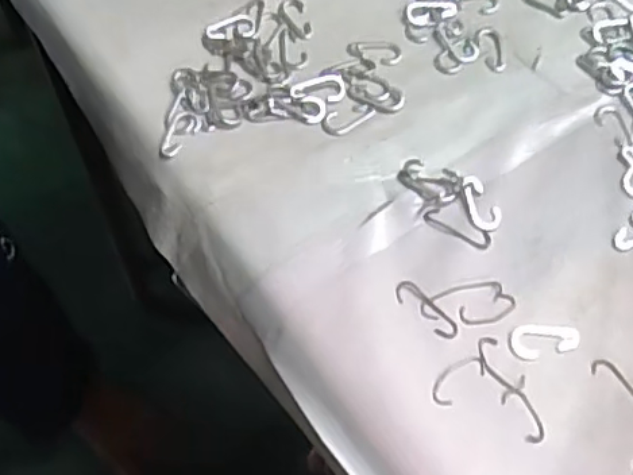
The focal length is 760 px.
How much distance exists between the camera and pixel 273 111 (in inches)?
19.10

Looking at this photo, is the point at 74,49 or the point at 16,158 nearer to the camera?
the point at 74,49

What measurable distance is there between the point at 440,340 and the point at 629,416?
0.337 feet

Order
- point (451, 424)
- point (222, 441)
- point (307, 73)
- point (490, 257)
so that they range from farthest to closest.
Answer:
point (222, 441) > point (307, 73) > point (490, 257) > point (451, 424)

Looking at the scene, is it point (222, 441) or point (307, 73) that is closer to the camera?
point (307, 73)

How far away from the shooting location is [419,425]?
15.30 inches

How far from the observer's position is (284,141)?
47.7 centimetres

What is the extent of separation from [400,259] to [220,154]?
129 millimetres

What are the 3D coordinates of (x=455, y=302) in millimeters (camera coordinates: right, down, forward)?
(77, 36, 425)

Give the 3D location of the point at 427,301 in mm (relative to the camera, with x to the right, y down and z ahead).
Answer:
(62, 36, 424)

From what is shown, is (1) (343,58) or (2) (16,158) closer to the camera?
(1) (343,58)

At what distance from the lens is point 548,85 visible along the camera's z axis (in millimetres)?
506

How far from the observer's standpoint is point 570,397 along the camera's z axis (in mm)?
401

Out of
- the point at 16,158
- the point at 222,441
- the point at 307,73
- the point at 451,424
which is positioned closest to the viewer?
the point at 451,424

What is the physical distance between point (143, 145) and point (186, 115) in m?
0.034

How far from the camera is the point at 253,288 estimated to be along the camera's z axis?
1.414ft

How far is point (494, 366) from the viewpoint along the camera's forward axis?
408 millimetres

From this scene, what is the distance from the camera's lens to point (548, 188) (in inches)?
18.31

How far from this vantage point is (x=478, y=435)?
1.273ft

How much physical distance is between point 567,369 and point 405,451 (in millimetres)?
100

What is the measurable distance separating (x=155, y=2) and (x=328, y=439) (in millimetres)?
322

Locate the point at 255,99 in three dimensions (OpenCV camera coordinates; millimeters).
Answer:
(-40, -90, 490)

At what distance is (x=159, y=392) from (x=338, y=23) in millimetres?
765
